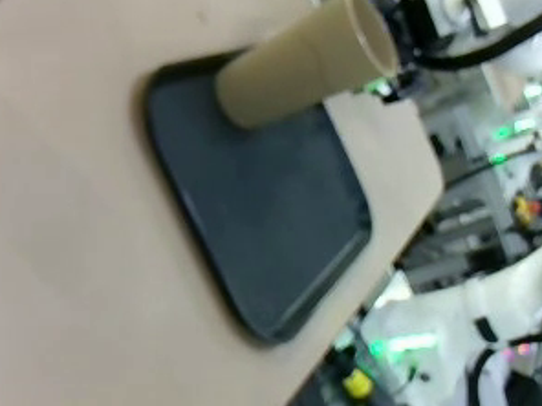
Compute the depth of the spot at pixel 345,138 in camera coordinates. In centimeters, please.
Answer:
Approximately 86.5 cm.
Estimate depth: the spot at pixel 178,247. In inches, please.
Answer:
The camera is 20.4 in from the spot at pixel 178,247.
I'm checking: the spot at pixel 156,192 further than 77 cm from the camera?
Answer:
No
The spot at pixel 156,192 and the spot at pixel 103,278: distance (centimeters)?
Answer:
Straight line: 9.9 cm.
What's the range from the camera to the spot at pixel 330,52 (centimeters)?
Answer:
55.8 cm, roughly.
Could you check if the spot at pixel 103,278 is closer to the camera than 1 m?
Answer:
Yes
